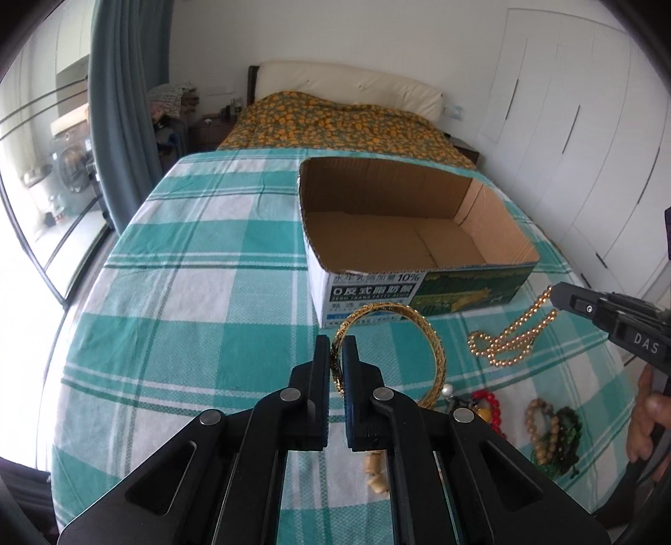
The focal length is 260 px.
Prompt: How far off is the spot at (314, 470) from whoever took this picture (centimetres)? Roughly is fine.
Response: 16

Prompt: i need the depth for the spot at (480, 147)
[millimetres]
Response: 2253

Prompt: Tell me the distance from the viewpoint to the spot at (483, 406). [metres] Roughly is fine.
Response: 0.20

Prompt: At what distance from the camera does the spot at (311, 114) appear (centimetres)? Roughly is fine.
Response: 163

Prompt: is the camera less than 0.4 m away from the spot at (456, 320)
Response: yes

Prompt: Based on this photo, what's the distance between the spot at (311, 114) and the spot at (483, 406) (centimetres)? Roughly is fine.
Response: 198

